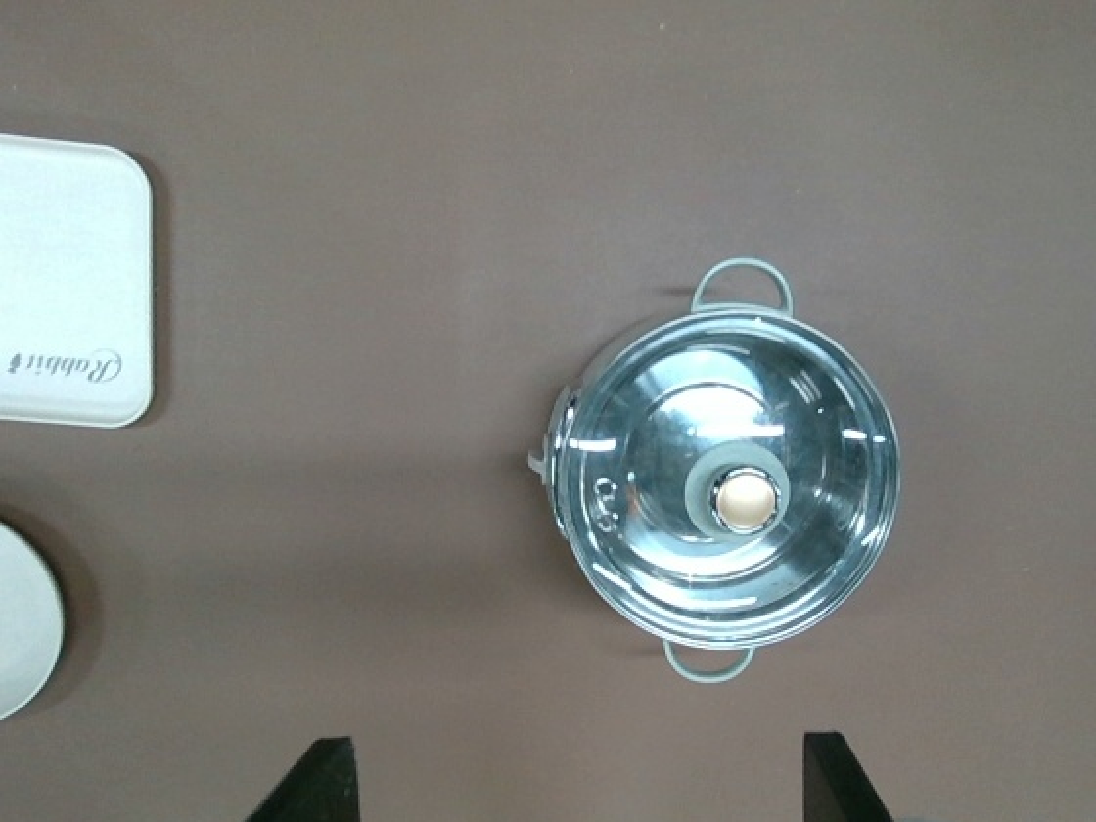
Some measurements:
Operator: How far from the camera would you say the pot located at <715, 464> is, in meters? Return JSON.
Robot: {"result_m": 0.490}
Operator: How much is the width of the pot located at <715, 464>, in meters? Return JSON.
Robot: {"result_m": 0.240}
